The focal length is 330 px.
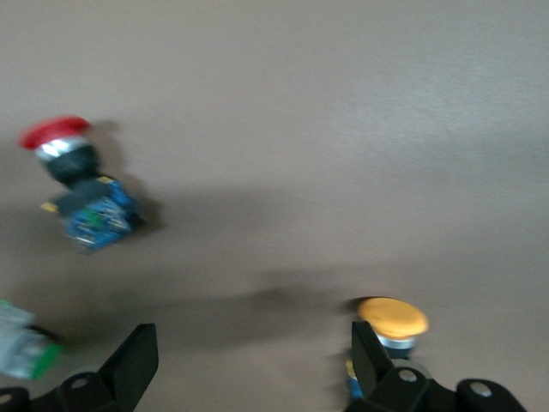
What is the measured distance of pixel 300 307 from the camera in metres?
0.227

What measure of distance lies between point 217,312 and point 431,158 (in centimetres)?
17.5

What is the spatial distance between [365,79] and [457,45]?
0.059 m

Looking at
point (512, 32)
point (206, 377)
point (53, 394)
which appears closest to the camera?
point (53, 394)

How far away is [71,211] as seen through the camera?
0.194 m

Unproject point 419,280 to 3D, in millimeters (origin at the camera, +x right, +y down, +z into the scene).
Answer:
(96, 49, 221)

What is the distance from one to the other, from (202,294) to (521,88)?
0.244 meters

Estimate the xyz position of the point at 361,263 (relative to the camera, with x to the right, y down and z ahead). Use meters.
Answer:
(0.057, 0.037, 0.221)

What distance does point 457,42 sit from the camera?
20.2 centimetres

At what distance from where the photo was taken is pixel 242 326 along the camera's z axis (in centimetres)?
23.0

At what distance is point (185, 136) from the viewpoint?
0.712 feet

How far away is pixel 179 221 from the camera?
0.224 metres

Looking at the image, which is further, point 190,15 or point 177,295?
point 177,295

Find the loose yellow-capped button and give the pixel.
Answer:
[390, 322]

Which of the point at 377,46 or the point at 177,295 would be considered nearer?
the point at 377,46

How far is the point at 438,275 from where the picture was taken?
0.721 feet

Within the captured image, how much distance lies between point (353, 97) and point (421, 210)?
85 millimetres

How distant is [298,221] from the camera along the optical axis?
0.220 m
